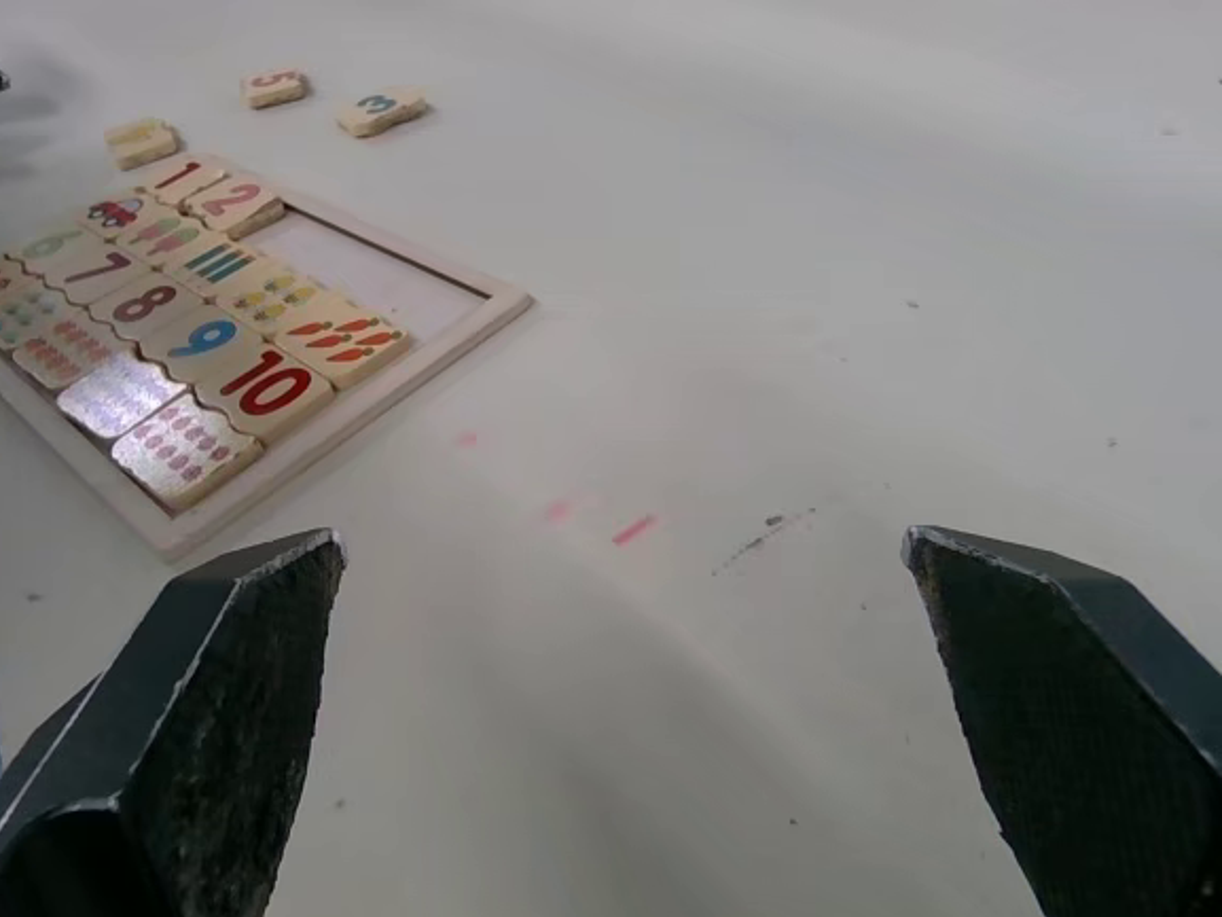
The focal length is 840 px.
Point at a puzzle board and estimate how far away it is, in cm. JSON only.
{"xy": [189, 361], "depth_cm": 24.8}
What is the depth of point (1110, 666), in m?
0.066
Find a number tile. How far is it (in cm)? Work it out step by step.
Location: (185, 450)
Endpoints: (140, 484), (227, 419)
Span in the image = √((227 - 140)² + (484 - 419)²) = 109 px
Real span ≈ 2.8 cm
Distance from the camera = focal length · real span / span in the image = 840 · 2.8 / 109 = 21.6 cm
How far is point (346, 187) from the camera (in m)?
0.326
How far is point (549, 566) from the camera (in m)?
0.184
